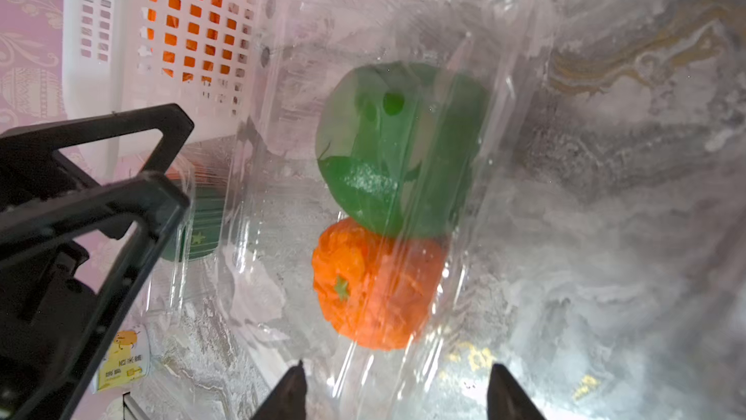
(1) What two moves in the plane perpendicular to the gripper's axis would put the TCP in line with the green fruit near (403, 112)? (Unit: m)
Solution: Right by 0.003 metres, up by 0.055 metres
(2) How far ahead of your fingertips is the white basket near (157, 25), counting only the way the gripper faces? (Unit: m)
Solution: 0.167 metres
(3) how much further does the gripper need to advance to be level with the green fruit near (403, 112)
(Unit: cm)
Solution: 6.0 centimetres
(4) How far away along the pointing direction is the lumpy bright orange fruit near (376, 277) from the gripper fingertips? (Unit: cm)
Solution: 5.0 centimetres
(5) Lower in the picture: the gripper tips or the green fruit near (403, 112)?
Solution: The gripper tips
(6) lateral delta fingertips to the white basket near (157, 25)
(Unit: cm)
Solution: Left by 14.5 centimetres
